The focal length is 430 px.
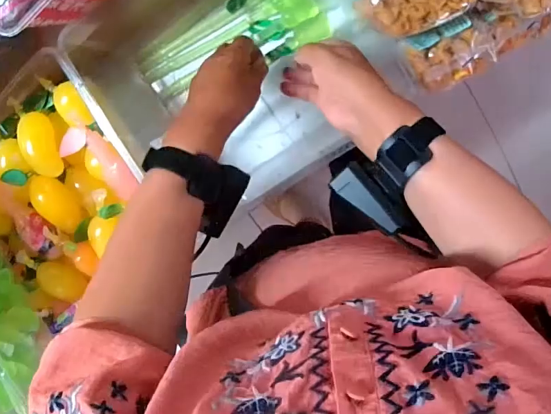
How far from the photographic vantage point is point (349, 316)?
0.253 metres

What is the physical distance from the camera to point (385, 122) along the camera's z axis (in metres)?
0.346

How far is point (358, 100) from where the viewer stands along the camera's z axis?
356 mm

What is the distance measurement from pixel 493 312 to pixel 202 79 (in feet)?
1.077

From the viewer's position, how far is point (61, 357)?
25.3 cm

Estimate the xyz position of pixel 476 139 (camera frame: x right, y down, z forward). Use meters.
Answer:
(0.650, -0.231, 1.269)

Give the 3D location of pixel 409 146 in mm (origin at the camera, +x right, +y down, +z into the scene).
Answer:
(105, -49, 325)

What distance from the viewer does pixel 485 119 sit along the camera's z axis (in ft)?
4.056

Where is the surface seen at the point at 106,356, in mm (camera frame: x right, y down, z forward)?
(-113, 97, 255)

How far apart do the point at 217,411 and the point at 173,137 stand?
23.6 cm

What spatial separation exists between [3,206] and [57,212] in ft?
0.252

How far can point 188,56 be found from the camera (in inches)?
21.31

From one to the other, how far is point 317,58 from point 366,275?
200 millimetres

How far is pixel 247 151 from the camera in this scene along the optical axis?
574 millimetres

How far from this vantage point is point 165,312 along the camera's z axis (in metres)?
0.305

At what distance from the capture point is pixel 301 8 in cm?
51.8
